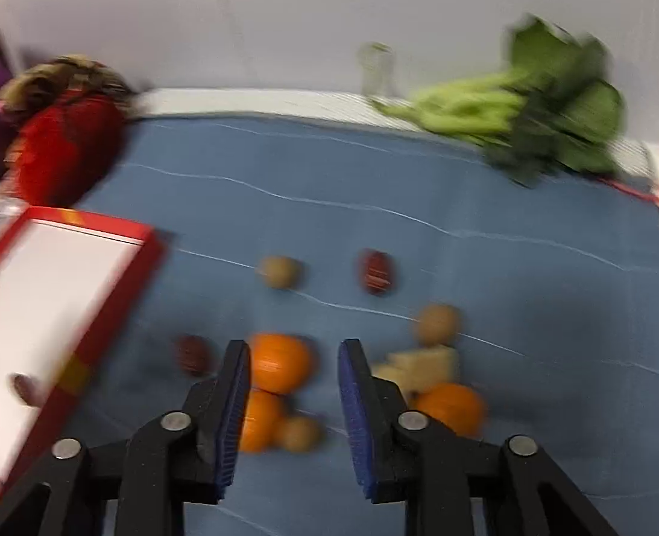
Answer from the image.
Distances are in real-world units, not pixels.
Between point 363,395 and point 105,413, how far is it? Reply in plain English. It comes to 0.207 meters.
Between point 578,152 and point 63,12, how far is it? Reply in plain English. It comes to 0.711 meters.
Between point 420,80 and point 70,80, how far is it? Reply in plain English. It comes to 0.452 meters.
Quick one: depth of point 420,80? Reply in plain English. That's 0.309 meters.
